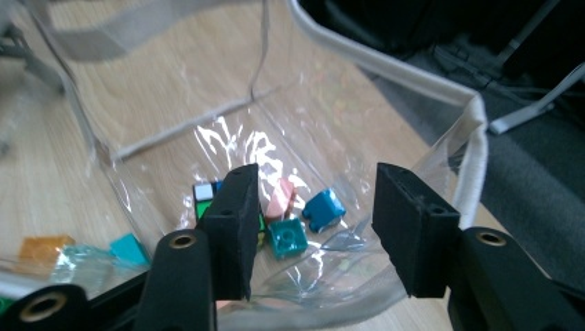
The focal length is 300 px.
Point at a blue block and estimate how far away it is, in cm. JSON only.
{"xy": [324, 210], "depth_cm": 30.5}
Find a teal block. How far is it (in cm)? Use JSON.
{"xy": [286, 239], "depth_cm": 29.0}
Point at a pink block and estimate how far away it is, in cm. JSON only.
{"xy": [280, 200], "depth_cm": 29.9}
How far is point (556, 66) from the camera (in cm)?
155.3
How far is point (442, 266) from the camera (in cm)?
7.4
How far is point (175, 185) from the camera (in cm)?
32.1
